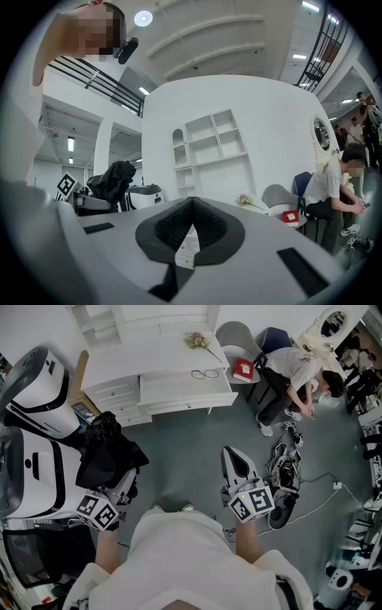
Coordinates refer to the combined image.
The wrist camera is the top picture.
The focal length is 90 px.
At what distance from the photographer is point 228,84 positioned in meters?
1.420

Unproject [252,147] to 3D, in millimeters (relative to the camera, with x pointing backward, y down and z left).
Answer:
(-1112, -72, -842)

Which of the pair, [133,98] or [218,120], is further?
[133,98]

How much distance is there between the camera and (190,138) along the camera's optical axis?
1398 mm

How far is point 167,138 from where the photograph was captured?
1.735 meters

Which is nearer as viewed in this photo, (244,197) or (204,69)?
(244,197)

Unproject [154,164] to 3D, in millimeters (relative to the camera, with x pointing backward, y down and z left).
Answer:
(-1774, 240, 783)

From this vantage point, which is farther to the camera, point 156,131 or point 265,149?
point 156,131

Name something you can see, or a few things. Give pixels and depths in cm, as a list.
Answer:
- umbrella [113, 179]: 22.1 cm

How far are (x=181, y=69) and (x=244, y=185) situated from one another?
19.548ft

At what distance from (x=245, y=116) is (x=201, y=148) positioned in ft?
2.797

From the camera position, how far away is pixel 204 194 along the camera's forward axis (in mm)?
1280

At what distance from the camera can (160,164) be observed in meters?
1.696

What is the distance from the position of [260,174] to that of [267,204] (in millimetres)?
395

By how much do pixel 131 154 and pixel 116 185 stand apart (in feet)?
14.194

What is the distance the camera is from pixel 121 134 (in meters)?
2.082

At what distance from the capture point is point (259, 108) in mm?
1135

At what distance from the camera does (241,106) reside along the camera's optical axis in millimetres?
1257
